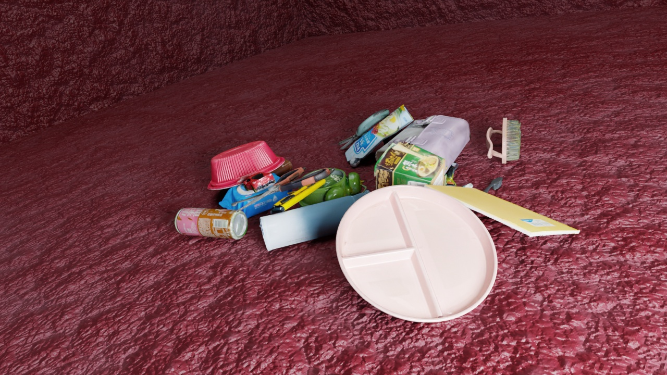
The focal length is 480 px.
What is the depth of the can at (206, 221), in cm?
96.2
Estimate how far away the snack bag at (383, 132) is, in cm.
116.6
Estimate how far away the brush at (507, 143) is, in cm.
104.0
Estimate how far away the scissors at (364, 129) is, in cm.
123.9
